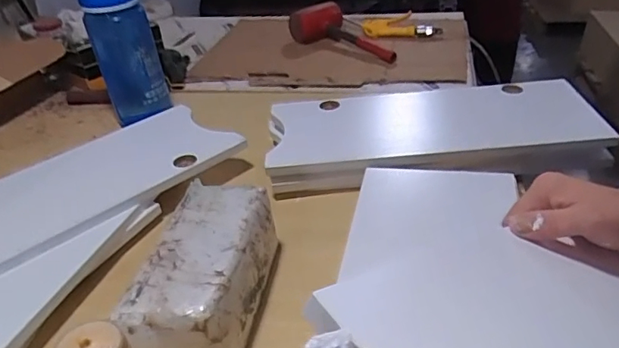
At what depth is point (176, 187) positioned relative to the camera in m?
0.746

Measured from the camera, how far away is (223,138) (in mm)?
863

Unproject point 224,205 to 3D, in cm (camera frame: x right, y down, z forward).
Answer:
(-9.8, 3.7, 59.1)

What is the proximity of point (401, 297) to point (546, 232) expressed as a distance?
326mm

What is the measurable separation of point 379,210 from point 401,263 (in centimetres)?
7.5

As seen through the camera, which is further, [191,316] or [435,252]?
[435,252]

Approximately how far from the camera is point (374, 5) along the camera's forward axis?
2.166 meters

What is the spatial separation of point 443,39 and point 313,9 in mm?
356

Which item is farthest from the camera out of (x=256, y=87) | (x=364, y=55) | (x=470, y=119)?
(x=364, y=55)

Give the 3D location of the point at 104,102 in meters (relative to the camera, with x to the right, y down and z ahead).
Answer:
(-0.434, -0.151, 1.112)

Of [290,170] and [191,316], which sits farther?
[290,170]

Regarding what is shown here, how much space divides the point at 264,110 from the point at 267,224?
533 millimetres

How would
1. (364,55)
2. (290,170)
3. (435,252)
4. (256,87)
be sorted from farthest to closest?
(364,55)
(256,87)
(290,170)
(435,252)

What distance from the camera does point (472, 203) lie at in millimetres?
657

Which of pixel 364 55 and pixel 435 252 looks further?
pixel 364 55

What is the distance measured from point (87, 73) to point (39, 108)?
0.133 metres

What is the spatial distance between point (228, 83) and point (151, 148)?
0.369m

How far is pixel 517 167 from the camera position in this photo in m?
0.737

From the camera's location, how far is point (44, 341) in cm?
57.5

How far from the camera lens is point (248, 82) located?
1.166 meters

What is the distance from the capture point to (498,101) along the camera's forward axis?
0.858 meters

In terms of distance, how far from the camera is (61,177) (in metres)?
0.794

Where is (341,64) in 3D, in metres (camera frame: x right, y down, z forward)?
(0.078, -0.264, 1.234)
